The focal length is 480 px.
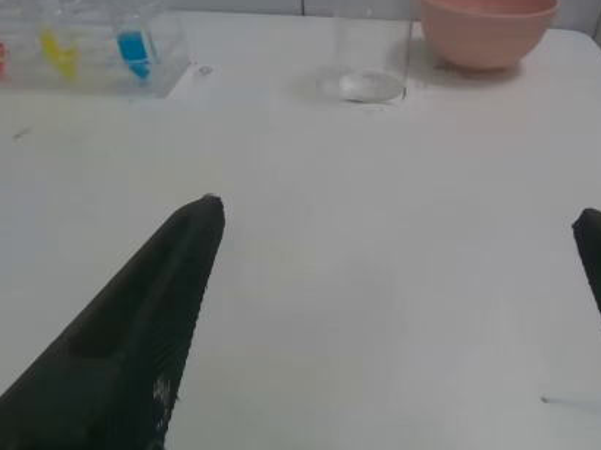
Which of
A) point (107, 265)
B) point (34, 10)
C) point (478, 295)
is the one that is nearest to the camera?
point (478, 295)

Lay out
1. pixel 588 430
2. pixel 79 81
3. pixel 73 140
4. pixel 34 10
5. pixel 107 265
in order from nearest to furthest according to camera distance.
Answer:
1. pixel 588 430
2. pixel 107 265
3. pixel 73 140
4. pixel 34 10
5. pixel 79 81

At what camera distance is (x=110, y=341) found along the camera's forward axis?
0.08 metres

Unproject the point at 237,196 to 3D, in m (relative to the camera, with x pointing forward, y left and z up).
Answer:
(0.362, 0.045, 0.021)

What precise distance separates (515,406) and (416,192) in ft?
0.58

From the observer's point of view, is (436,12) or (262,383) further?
(436,12)

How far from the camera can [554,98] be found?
463mm

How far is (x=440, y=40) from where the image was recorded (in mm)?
485

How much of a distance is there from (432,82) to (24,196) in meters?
0.39

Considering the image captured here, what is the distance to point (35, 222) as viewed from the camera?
350 millimetres

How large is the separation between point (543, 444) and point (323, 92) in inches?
14.78

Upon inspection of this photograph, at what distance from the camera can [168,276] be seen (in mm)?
94

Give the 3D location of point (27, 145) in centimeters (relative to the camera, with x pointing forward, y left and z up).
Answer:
(42.8, 22.6, 6.6)

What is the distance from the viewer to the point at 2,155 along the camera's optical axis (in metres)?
0.42

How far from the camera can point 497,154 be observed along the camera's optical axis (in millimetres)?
390

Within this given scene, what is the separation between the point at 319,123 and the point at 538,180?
0.20m

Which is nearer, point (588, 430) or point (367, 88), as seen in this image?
point (588, 430)

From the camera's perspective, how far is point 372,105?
460mm

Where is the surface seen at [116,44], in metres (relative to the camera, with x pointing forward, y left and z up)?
(0.486, 0.175, 0.174)

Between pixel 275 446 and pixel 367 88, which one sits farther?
pixel 367 88

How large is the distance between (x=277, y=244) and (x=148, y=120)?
0.21m

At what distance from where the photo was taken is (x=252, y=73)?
522 mm

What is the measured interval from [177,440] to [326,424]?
70 millimetres
